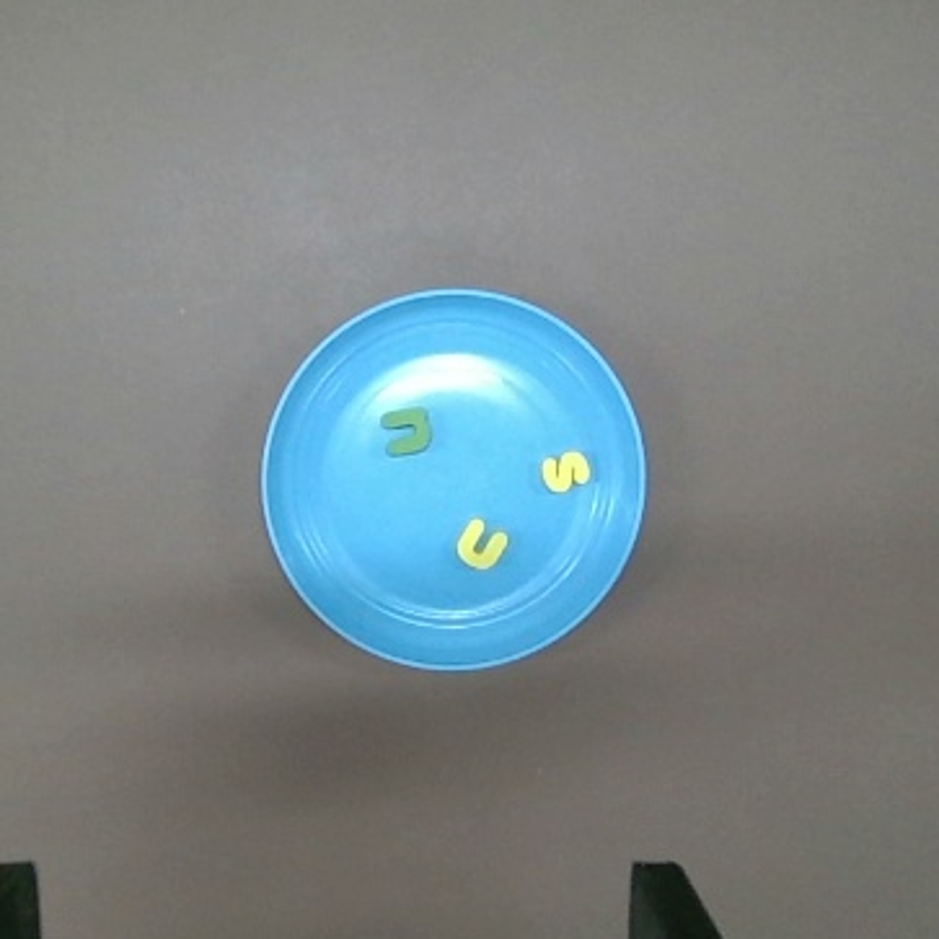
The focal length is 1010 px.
How far forward is the blue plate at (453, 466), measured from the fingertips along where the gripper points?
roughly 375 millimetres
To get my fingers lined up with the blue plate, which way and how far do I move sideways?
right 38 millimetres
